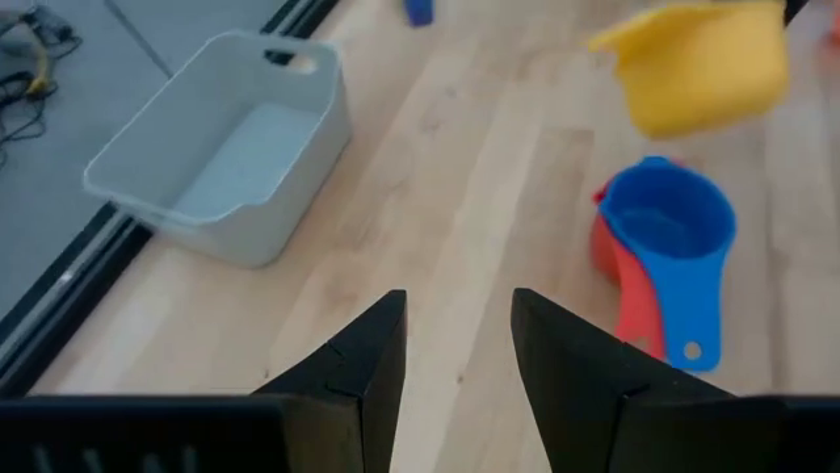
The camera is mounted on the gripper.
Sideways, where's the yellow measuring cup compared to the fingertips? Use cm. Digits only. Positive means right.
+12.0
Is the gripper going to be short of the yellow measuring cup even after moving 5 cm in the direction it points?
Yep
